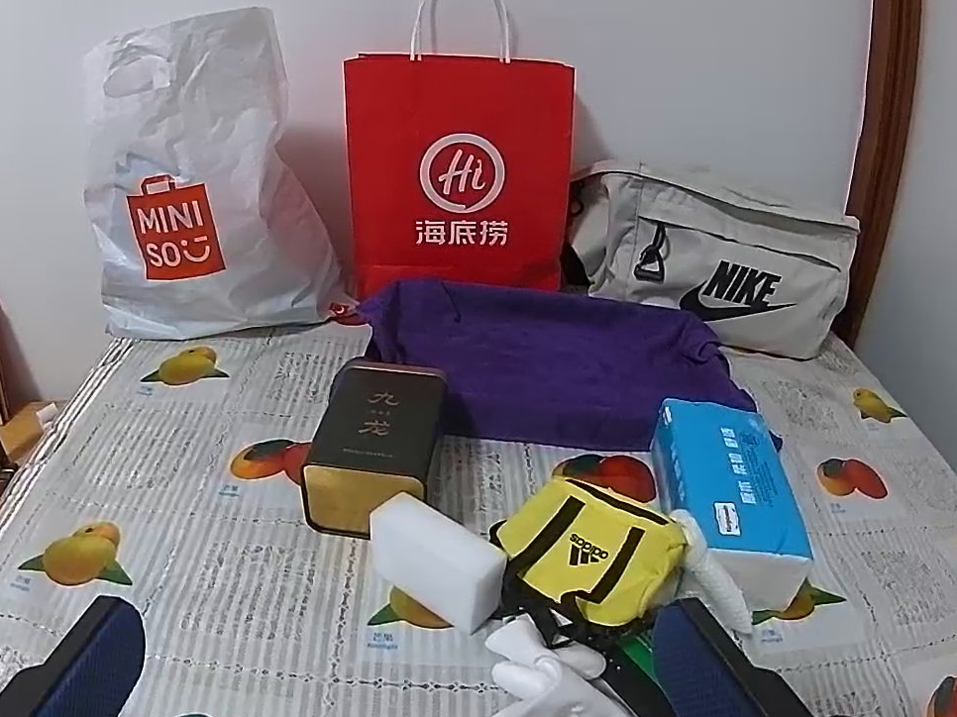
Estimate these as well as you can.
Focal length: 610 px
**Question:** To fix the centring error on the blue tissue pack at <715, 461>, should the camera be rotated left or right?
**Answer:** right

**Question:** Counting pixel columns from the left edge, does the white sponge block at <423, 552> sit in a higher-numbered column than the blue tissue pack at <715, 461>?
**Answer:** no

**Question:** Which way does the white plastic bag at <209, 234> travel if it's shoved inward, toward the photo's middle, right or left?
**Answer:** right

